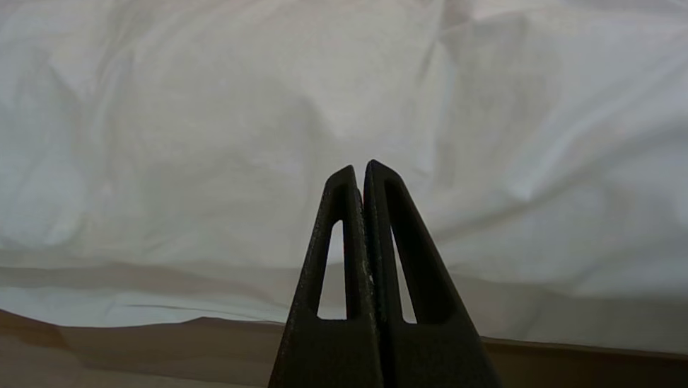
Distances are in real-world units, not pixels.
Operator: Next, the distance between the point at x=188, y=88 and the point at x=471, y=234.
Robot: 23.3 centimetres
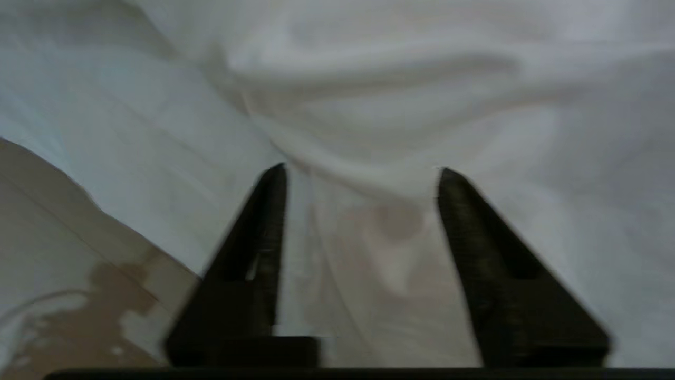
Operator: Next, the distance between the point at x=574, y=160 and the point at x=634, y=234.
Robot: 3.6 centimetres
